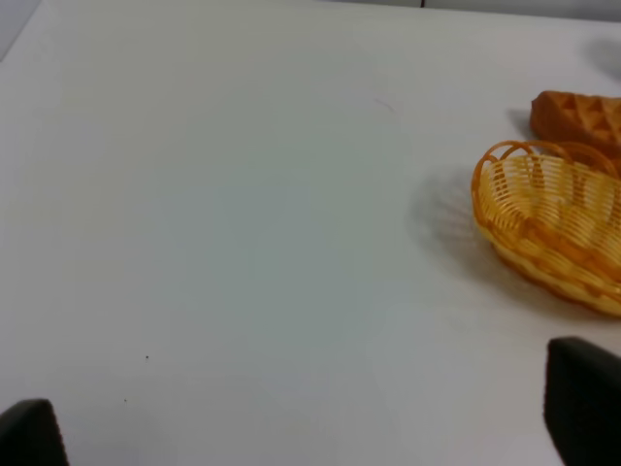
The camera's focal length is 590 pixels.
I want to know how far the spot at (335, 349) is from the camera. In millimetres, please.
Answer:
346
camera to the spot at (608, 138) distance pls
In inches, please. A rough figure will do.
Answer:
17
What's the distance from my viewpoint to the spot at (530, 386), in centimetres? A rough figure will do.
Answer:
34
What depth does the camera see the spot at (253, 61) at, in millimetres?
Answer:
542
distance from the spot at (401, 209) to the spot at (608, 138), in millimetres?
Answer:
165
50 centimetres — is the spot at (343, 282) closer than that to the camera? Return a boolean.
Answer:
True
